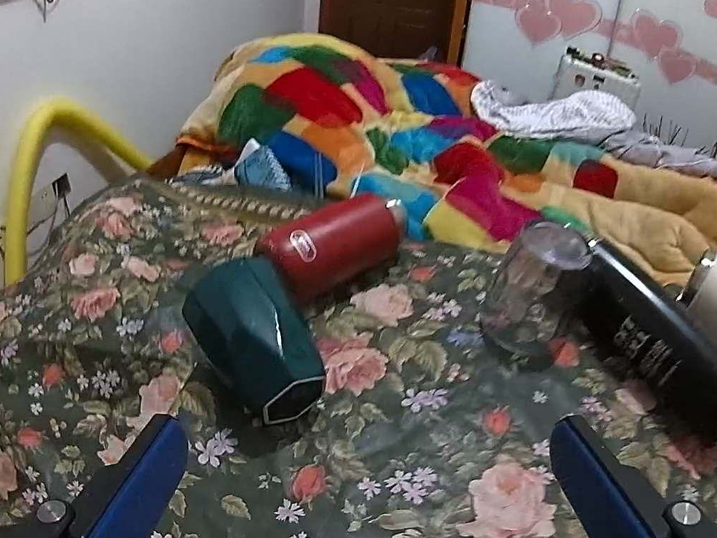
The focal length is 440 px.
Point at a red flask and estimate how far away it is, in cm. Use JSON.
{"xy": [317, 252], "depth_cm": 30.9}
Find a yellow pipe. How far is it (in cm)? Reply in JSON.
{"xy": [56, 111], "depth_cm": 90.5}
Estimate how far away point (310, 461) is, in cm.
24.3
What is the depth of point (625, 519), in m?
0.068
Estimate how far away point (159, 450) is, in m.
0.094
